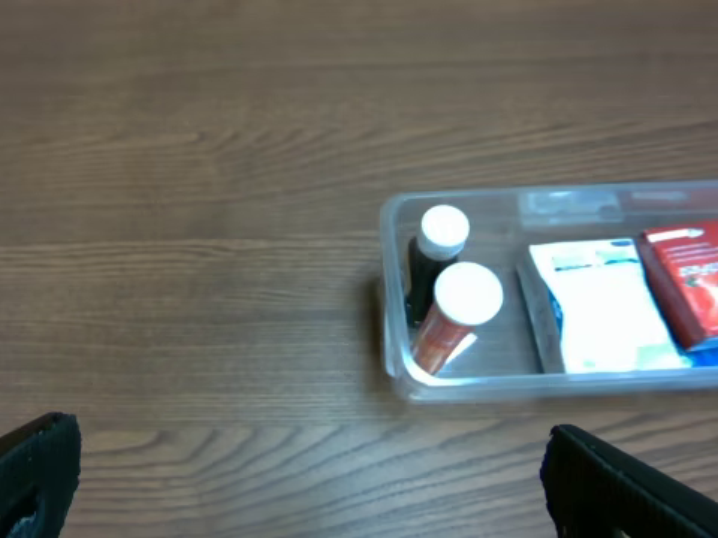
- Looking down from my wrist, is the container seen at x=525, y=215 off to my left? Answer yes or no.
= No.
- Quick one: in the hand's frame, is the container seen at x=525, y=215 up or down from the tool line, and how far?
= Down by 4.5 cm.
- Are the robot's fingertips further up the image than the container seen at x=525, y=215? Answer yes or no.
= No.
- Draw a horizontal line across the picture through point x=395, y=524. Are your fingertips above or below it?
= Above.
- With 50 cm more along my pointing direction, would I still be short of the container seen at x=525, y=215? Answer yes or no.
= No.
